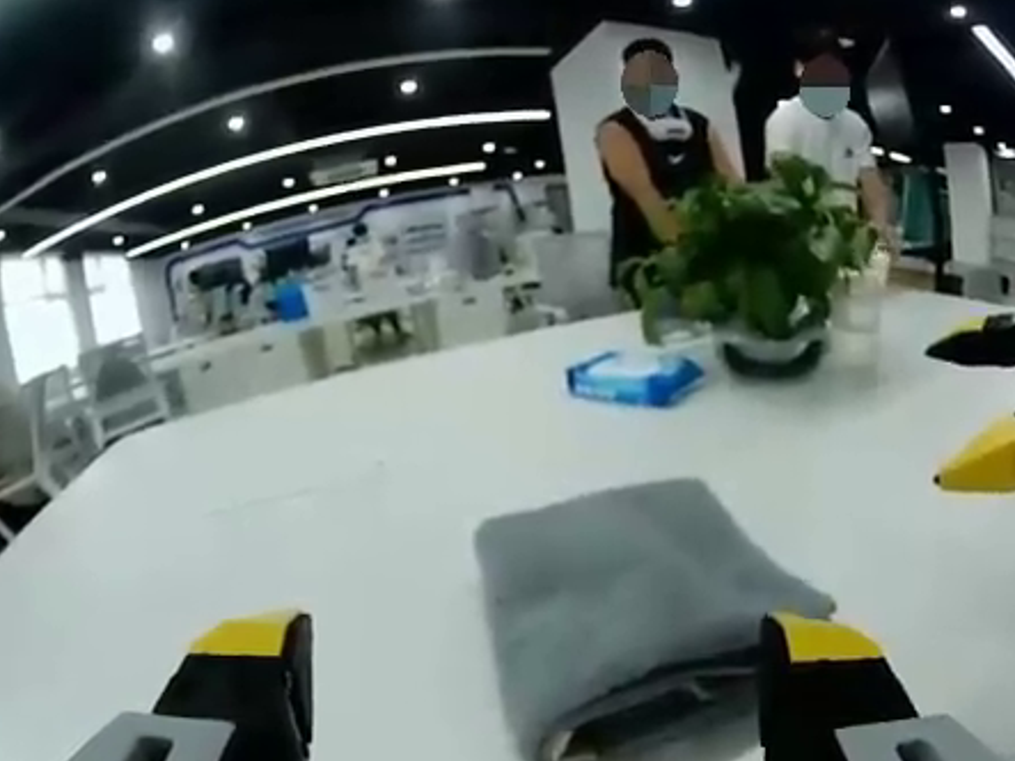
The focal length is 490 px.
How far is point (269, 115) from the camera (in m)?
3.36
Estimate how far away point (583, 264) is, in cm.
252.0
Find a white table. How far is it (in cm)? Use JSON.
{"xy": [305, 551], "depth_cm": 39.2}
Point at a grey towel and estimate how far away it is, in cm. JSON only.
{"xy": [638, 601], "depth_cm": 21.7}
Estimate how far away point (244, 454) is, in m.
0.66
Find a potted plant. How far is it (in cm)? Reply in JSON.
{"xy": [761, 264], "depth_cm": 54.1}
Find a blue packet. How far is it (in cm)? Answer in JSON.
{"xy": [635, 374], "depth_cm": 62.4}
